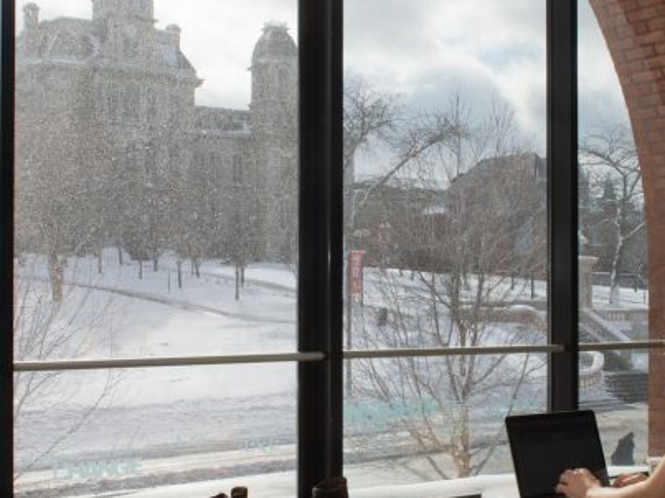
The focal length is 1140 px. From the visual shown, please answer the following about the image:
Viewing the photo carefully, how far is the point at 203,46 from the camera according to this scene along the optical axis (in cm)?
414

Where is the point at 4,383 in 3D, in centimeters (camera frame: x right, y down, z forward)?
(-103, 42, 362)

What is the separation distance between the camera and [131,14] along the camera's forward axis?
4.00 m

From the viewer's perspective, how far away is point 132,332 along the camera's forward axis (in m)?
3.91

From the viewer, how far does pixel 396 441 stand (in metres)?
4.42

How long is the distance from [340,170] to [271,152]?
10.7 inches

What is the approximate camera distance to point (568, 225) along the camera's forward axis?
4.76m

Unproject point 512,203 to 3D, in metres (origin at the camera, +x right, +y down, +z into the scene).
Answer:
(0.76, -0.19, 4.75)

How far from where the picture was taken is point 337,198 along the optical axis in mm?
4279

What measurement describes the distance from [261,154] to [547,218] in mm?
1322

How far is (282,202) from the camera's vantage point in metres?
4.26

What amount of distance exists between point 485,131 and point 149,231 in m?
1.52

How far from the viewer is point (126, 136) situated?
156 inches

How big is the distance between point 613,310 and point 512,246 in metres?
0.64

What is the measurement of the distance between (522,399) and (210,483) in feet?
4.64

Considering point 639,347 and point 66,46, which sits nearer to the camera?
point 66,46

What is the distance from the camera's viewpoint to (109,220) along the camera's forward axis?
3.91 meters

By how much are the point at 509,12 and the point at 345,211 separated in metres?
1.18

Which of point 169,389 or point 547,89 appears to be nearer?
point 169,389

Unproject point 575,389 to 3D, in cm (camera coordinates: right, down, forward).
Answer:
(103, 60, 476)

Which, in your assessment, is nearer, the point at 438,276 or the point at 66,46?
the point at 66,46
